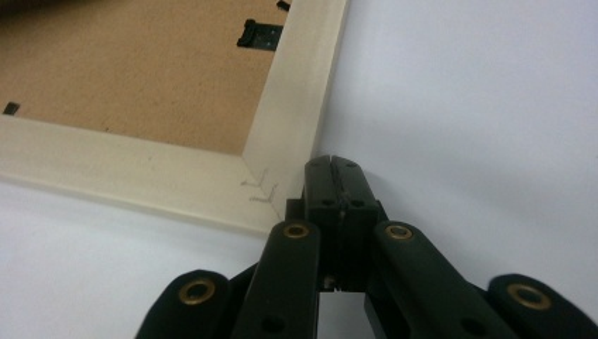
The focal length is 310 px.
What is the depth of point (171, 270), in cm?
13.4
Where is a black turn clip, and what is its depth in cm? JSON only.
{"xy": [257, 34], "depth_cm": 16.9}
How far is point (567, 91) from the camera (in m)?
0.15
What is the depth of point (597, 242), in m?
0.12
